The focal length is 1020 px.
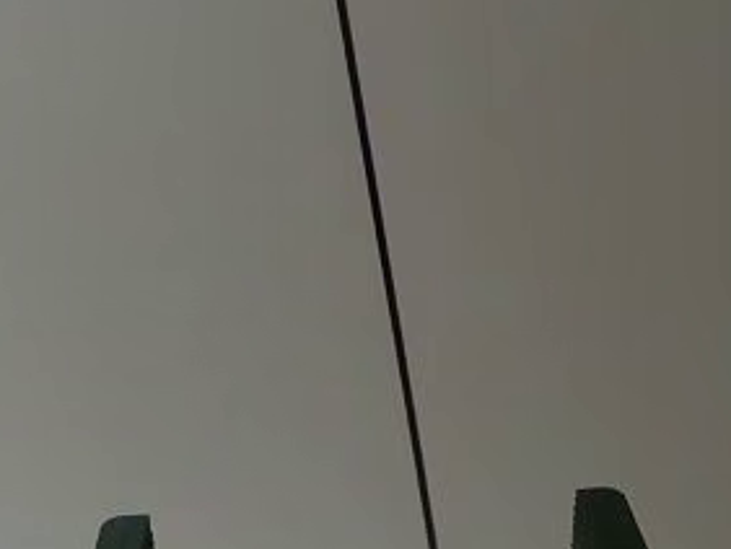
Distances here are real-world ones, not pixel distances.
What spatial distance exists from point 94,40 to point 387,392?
22.8 cm

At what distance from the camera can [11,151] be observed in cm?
50.1

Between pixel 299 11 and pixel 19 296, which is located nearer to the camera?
pixel 299 11

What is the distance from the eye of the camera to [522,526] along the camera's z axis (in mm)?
549

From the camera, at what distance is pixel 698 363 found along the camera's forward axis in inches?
20.16

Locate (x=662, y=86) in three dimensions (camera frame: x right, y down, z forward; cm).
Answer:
(13.6, -8.6, 46.8)

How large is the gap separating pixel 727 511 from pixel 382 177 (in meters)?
0.252

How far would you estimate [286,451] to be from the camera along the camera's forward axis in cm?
54.5

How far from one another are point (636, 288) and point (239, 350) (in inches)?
7.91

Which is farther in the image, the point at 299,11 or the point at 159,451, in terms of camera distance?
the point at 159,451

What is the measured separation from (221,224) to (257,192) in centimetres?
2.5

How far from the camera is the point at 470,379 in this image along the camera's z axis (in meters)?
0.524

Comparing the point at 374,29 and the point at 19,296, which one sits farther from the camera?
the point at 19,296

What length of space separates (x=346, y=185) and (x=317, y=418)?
0.127 m

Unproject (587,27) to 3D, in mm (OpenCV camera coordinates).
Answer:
(100, -113, 462)

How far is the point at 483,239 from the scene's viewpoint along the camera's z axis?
499 mm

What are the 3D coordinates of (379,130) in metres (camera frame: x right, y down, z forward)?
(0.007, -0.069, 0.485)

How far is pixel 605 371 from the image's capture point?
20.35 inches

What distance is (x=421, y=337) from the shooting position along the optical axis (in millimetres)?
518

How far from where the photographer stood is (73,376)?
540mm

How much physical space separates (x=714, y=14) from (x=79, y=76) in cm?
29.7
